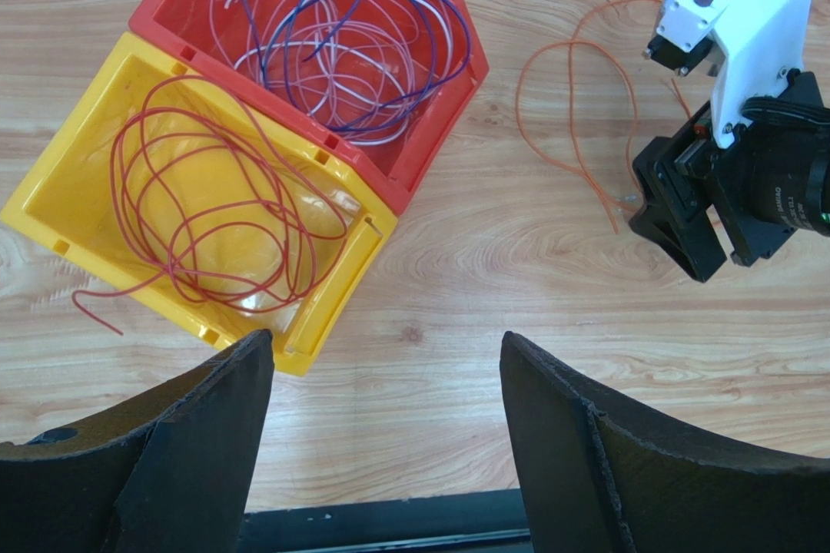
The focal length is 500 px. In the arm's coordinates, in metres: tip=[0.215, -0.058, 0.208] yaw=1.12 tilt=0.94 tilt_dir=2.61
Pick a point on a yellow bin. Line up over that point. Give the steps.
Yellow bin: pixel (63, 184)
Spot straight below the gripper: (353, 324)
Error right in the picture: about -0.161 m
Error up in the picture: about 0.075 m
Picture right, in the arm's axes = (cos(yaw), sin(yaw)) = (cos(1.12), sin(1.12)) = (0.436, 0.900)
Picture up, in the arm's axes = (-sin(yaw), cos(yaw)) = (-0.900, 0.436)
Move = error right * picture right + error up * picture up = -0.161 * (0.436, 0.900) + 0.075 * (-0.900, 0.436) = (-0.138, -0.112) m
Target = tip + move = (0.215, -0.058) + (-0.138, -0.112) = (0.077, -0.170) m
Distance to move = sqrt((-0.138)^2 + (-0.112)^2) = 0.178 m
Lined up before the move (within 0.02 m)? 0.178 >= 0.02, so no
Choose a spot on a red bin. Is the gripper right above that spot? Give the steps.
Red bin: pixel (433, 139)
Spot straight below the gripper: (353, 324)
Error right in the picture: about 0.048 m
Error up in the picture: about 0.123 m
Picture right, in the arm's axes = (cos(yaw), sin(yaw)) = (cos(1.12), sin(1.12)) = (0.436, 0.900)
Picture up, in the arm's axes = (-sin(yaw), cos(yaw)) = (-0.900, 0.436)
Move = error right * picture right + error up * picture up = 0.048 * (0.436, 0.900) + 0.123 * (-0.900, 0.436) = (-0.090, 0.097) m
Target = tip + move = (0.215, -0.058) + (-0.090, 0.097) = (0.125, 0.039) m
Distance to move = sqrt((-0.090)^2 + 0.097^2) = 0.132 m
Lined up (within 0.02 m)? 0.132 >= 0.02, so no
